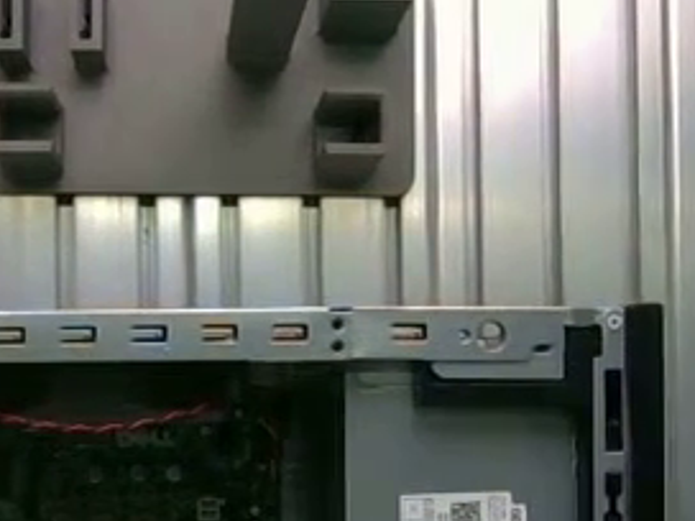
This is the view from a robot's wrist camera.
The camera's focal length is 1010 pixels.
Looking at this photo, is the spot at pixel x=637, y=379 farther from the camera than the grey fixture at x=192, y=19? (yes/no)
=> No
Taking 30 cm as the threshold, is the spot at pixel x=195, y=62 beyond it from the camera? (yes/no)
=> Yes
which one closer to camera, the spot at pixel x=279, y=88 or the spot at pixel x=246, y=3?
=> spot at pixel x=246, y=3
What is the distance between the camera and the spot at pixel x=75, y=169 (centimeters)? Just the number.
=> 47.8
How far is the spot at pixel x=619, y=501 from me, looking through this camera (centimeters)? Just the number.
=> 33.0
